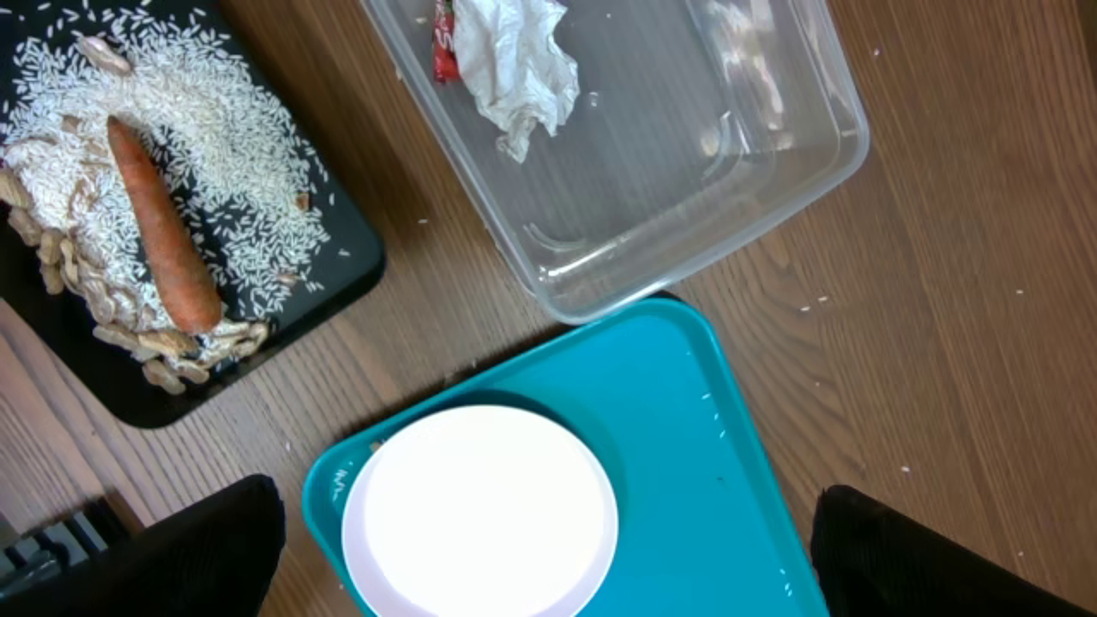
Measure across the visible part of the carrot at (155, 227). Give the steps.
Real span ≈ 12.3 cm
Edges: (108, 132), (207, 331)
Span in the image = √((207 − 108)² + (331 − 132)²) = 222 px
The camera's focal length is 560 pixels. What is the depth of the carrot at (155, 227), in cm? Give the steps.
Distance = focal length × real span / span in the image = 560 × 12.3 / 222 = 31.0 cm
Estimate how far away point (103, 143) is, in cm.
31.2
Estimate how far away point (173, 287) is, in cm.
31.1
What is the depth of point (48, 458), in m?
0.35
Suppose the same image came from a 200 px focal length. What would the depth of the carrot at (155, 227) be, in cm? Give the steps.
Distance = focal length × real span / span in the image = 200 × 12.3 / 222 = 11.1 cm
